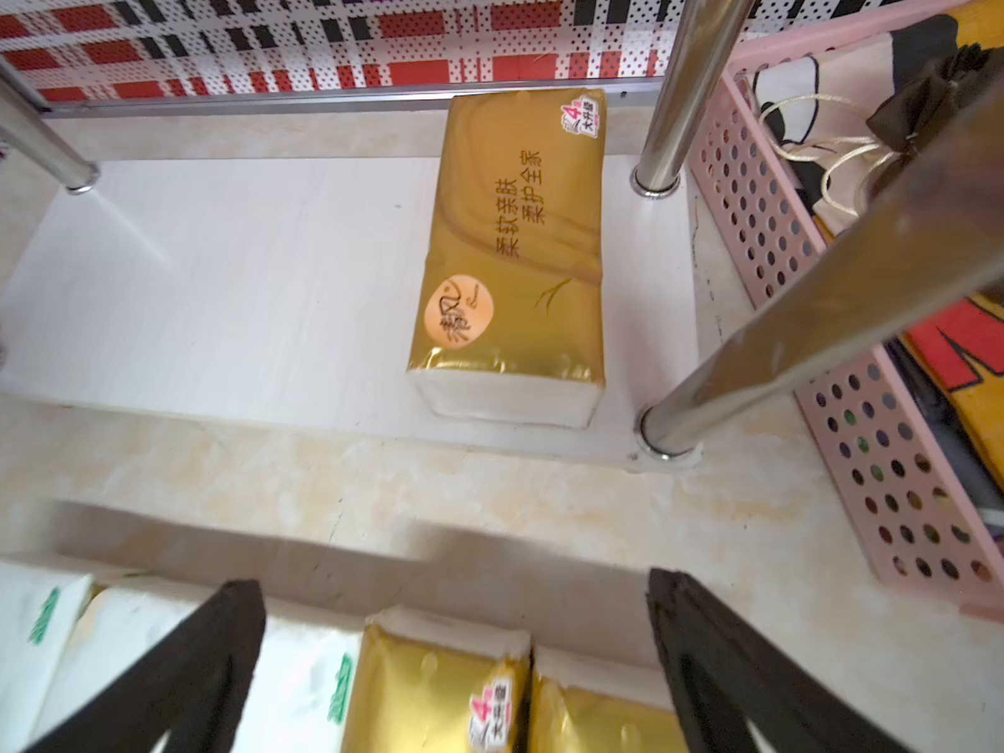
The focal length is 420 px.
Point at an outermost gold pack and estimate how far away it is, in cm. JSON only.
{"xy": [513, 273], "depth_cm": 18.3}
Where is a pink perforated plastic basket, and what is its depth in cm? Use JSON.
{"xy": [932, 550], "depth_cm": 20.6}
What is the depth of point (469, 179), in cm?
20.8
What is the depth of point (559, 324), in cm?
17.5
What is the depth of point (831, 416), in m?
0.254
